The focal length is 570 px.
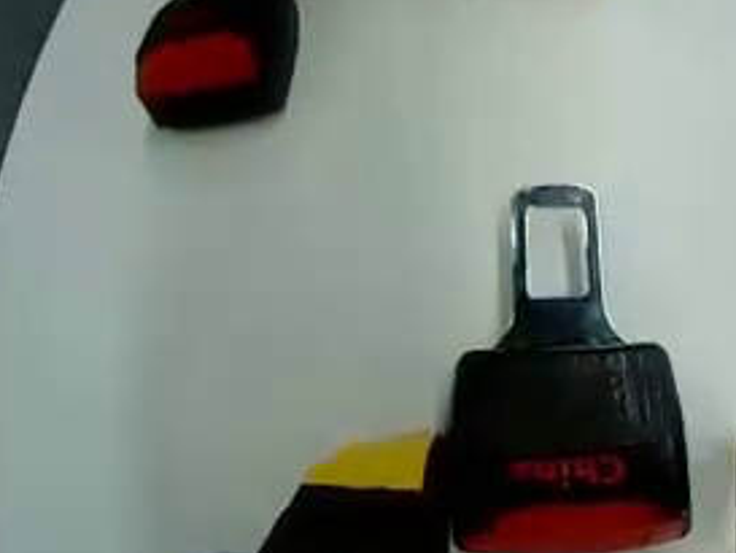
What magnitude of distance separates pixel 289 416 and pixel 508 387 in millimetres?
59

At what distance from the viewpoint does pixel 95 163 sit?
193 millimetres

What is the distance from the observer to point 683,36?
155 millimetres

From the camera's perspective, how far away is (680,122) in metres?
0.15

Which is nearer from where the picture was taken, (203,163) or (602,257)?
(602,257)

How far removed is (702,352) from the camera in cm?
12.4

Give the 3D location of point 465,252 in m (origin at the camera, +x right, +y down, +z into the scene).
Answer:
(0.025, -0.006, 0.149)

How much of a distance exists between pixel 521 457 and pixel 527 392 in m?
0.01

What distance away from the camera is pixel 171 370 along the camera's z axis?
0.16 metres

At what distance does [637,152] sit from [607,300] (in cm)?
4.6

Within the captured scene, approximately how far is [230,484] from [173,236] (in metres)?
0.07

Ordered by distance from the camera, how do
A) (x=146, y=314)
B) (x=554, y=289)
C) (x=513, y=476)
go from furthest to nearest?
(x=146, y=314), (x=554, y=289), (x=513, y=476)

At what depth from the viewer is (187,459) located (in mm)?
148

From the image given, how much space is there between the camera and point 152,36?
167mm

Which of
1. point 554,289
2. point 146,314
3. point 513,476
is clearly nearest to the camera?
point 513,476

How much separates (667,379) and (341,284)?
85mm

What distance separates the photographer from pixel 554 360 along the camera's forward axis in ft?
0.39

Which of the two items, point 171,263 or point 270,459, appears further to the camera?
point 171,263

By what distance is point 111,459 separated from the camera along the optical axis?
6.06 inches

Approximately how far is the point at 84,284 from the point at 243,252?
0.205 feet

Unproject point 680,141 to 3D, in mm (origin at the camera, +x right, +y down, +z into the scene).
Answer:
(89, -39, 144)

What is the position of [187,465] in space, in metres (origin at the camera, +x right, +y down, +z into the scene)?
(-0.053, 0.051, 0.148)
